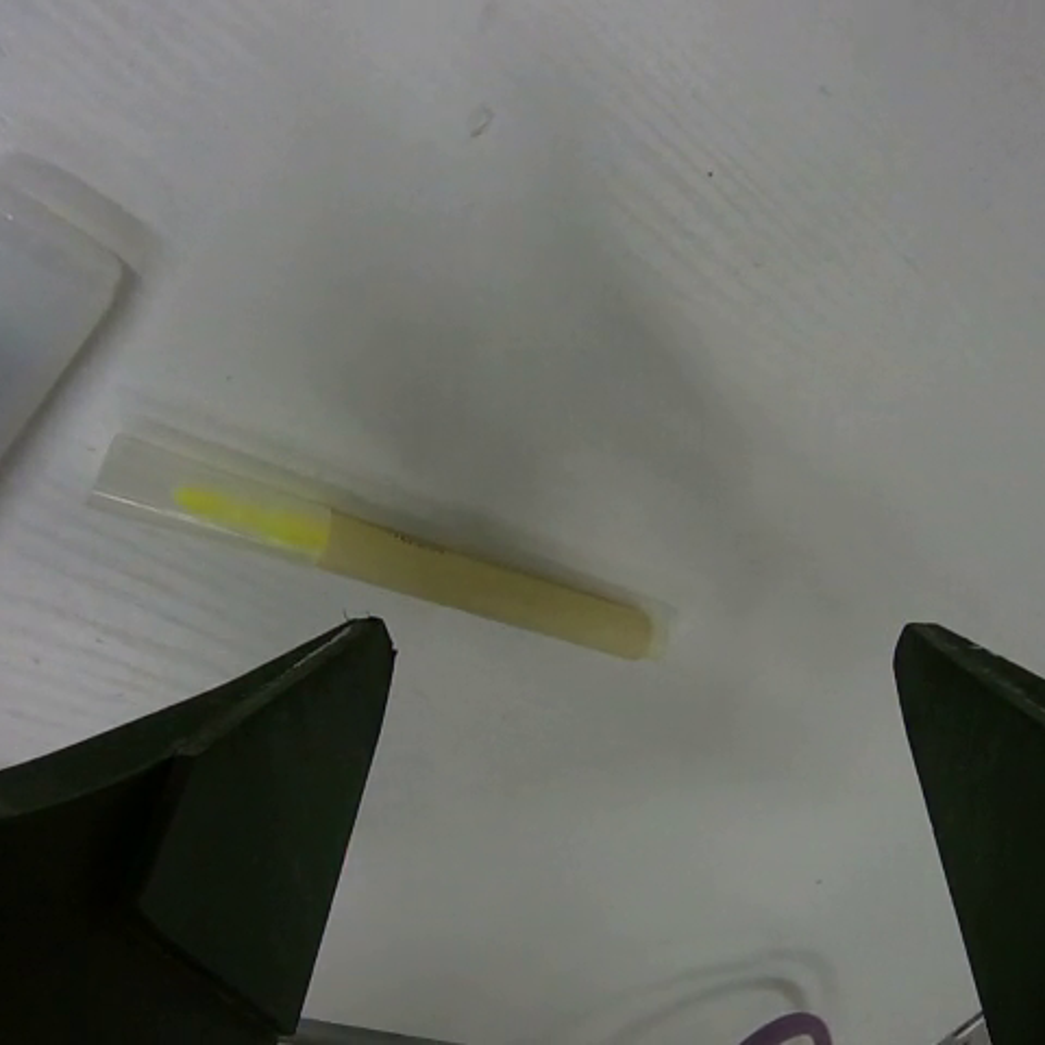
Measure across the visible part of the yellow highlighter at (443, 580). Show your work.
Actual size ≈ 11.9 cm
Opposite edges: (103, 467), (650, 650)
Size in pixels = √((650 - 103)² + (650 - 467)²) = 577 px
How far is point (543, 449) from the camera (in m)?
0.170
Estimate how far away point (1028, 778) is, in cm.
9.7
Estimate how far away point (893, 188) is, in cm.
16.3
